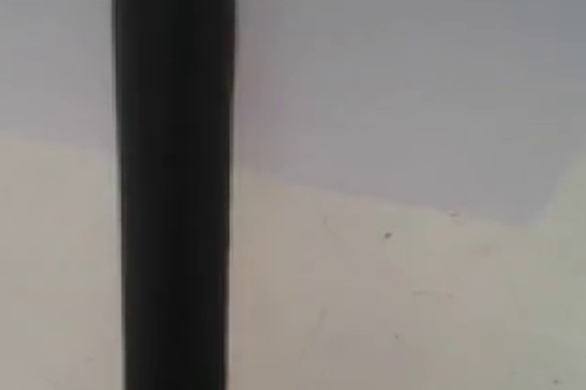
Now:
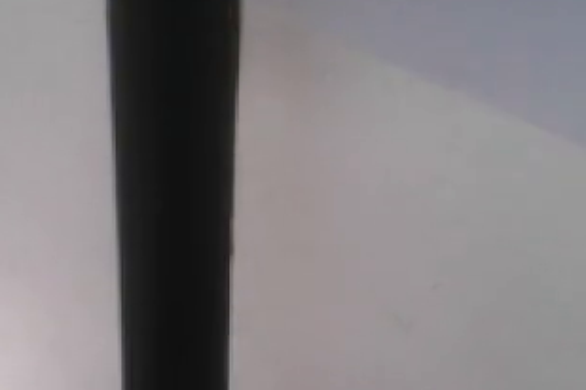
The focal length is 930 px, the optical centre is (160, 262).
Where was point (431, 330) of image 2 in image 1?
out of view
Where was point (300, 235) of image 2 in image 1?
out of view
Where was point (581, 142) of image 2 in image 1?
hidden
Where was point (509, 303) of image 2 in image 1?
hidden
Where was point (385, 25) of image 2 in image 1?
out of view
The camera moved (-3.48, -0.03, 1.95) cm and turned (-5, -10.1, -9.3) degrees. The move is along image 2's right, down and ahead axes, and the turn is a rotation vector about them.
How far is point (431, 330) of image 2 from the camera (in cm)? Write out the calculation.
Same point in image 1: out of view, so can't triangulate
Depth: about 17.9 cm
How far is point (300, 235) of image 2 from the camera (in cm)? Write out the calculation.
Same point in image 1: out of view, so can't triangulate
Depth: about 17.0 cm
